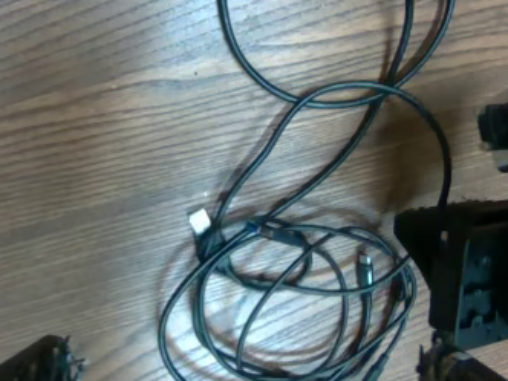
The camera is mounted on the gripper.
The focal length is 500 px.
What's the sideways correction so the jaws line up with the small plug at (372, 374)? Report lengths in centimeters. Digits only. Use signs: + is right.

9.4

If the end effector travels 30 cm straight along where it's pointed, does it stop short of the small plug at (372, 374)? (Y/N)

N

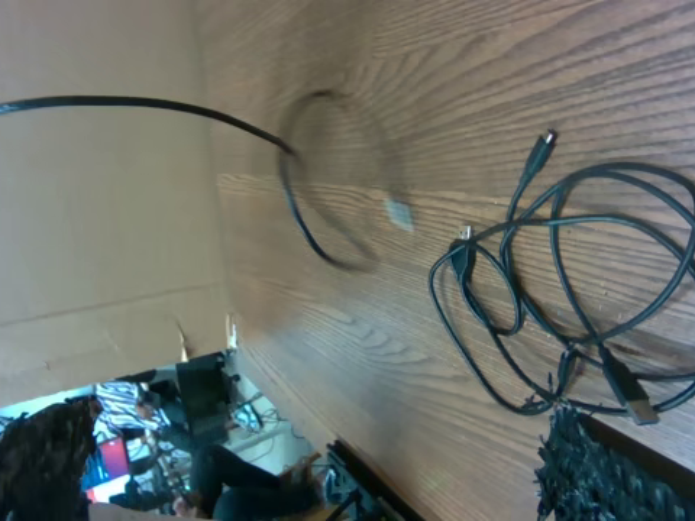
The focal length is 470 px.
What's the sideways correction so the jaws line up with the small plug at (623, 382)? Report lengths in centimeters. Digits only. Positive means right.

17.4

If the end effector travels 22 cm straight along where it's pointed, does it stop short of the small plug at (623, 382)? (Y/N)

N

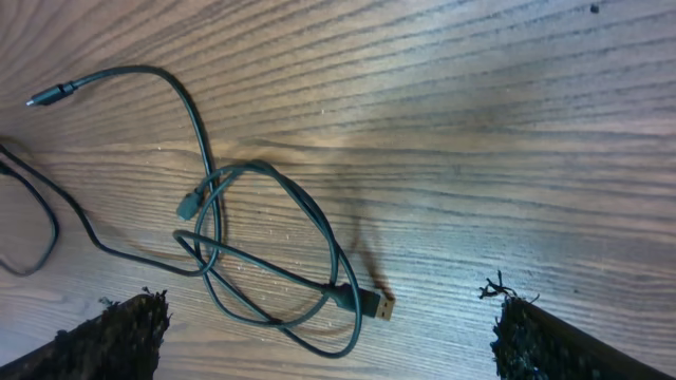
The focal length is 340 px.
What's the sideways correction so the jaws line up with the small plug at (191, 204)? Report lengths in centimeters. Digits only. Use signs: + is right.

-10.4

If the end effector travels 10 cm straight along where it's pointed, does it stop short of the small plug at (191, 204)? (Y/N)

Y

